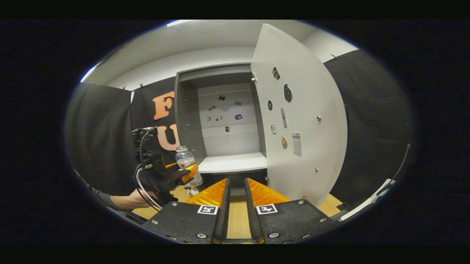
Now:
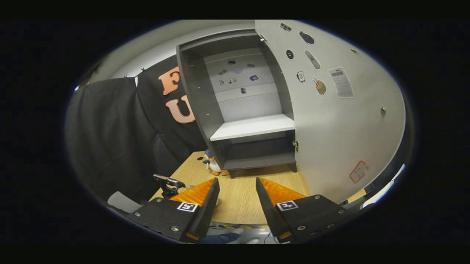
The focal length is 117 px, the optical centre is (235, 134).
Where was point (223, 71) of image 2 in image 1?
[212, 107]
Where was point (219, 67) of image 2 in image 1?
[209, 102]
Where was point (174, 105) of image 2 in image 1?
[162, 131]
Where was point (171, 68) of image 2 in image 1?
[167, 92]
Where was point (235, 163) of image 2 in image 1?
hidden
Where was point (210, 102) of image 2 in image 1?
[196, 137]
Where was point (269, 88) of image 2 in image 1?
[250, 128]
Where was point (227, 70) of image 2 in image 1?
[216, 107]
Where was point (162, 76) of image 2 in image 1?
[156, 98]
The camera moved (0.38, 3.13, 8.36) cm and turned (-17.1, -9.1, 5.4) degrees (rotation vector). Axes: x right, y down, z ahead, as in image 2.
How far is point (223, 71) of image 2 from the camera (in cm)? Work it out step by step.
In image 1: (212, 107)
Lens distortion: too large to triangulate
Depth by eye ≈ 67.0 cm
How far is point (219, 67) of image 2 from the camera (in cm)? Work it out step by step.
In image 1: (209, 102)
Lens distortion: too large to triangulate
Depth by eye ≈ 65.9 cm
